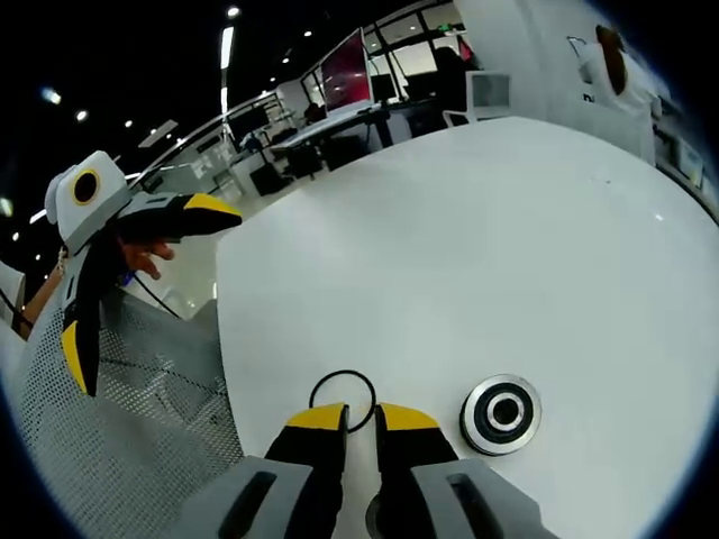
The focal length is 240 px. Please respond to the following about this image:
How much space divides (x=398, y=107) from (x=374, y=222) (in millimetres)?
1812

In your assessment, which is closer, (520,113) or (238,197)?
(520,113)

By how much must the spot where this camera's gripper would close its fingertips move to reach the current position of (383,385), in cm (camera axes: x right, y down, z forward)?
(0.9, -0.1, 1.0)

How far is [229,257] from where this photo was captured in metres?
0.330

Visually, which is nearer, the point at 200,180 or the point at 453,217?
the point at 453,217

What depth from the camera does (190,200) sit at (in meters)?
0.132

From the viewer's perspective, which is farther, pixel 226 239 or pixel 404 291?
pixel 226 239

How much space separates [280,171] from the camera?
115.43 inches

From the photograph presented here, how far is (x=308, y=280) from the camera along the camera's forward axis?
227 mm

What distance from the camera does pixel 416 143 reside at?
0.491m

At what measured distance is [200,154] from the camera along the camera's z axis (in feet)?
11.085

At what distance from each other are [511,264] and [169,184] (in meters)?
5.487

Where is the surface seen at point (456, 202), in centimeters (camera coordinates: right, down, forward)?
(11.1, -9.8, 25.2)

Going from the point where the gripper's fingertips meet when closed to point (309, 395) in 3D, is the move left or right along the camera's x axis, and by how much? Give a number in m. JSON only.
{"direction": "left", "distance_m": 0.039}

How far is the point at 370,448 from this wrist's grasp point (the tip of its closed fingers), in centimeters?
3.3

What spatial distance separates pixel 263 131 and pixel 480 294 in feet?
11.858

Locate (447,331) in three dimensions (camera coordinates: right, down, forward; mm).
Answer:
(57, 30, 148)

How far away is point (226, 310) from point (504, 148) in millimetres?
553

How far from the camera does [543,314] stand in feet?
0.425

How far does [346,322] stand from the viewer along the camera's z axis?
0.178 meters

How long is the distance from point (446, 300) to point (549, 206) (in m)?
0.194

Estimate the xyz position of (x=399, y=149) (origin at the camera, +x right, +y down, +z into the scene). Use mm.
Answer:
(85, -312, 475)

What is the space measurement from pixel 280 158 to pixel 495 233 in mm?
3536

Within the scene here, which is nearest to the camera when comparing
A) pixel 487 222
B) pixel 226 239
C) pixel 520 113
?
pixel 487 222

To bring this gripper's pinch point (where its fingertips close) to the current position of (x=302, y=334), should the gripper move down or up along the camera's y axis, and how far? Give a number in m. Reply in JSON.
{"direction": "up", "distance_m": 0.024}

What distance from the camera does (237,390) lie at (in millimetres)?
159

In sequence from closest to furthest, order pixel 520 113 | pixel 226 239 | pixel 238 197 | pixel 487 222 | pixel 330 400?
pixel 330 400 < pixel 487 222 < pixel 226 239 < pixel 520 113 < pixel 238 197
